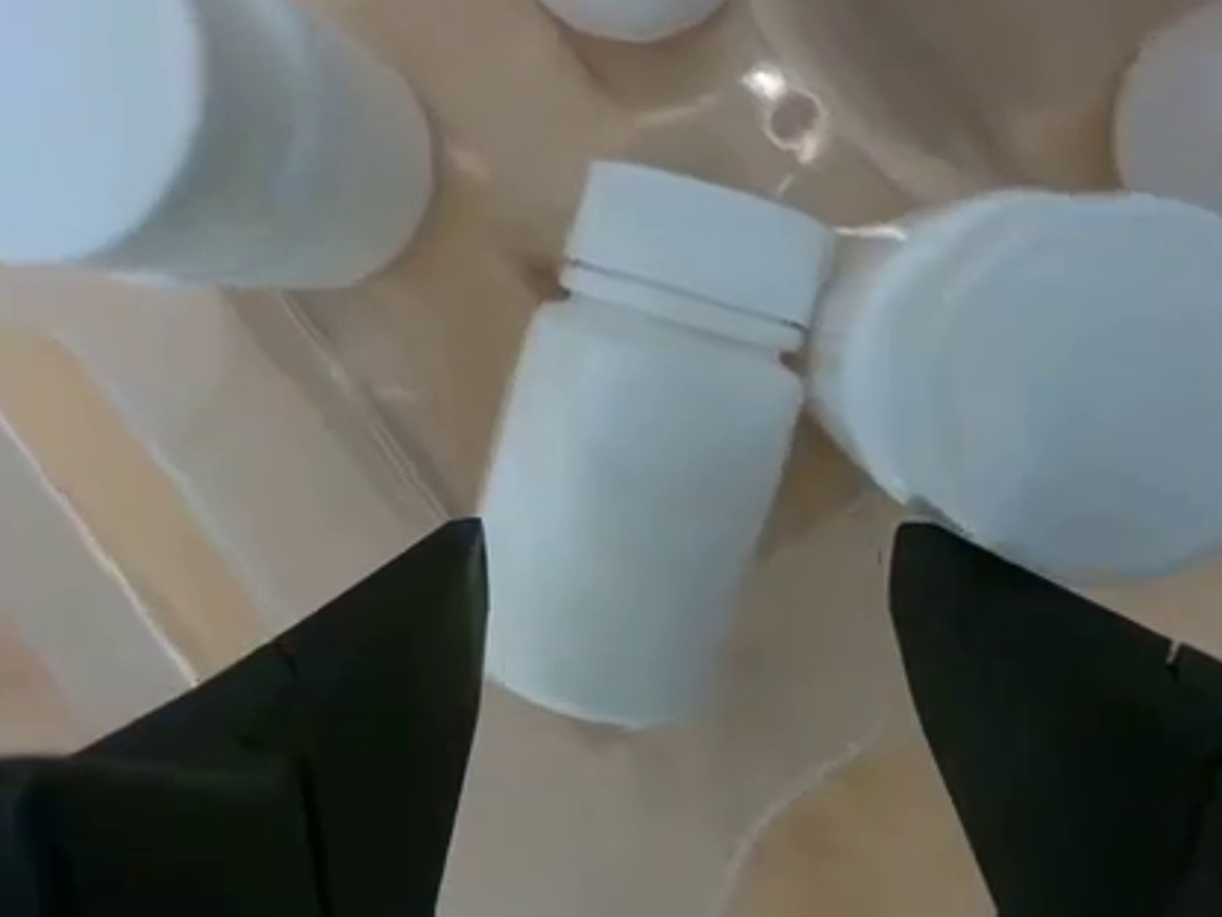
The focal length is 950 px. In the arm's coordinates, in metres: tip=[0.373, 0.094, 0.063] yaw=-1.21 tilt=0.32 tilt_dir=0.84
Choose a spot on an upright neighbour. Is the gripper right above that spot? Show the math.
Upright neighbour: at (1064, 374)
Going straight down, the gripper lands at: (703, 530)
Gap right in the picture ≈ 0.032 m
Gap up in the picture ≈ 0.023 m
Picture right, in the arm's axes = (cos(yaw), sin(yaw)) = (cos(-1.21), sin(-1.21)) = (0.353, -0.936)
Picture up, in the arm's axes = (-sin(yaw), cos(yaw)) = (0.936, 0.353)
Move = gap right × picture right + gap up × picture up = 0.032 × (0.353, -0.936) + 0.023 × (0.936, 0.353) = (0.033, -0.022) m
Target = tip + move = (0.373, 0.094) + (0.033, -0.022) = (0.406, 0.072) m
Distance to move = √(0.033² + (-0.022)²) = 0.040 m
Lined up (within 0.02 m)? 0.040 ≥ 0.02, so no
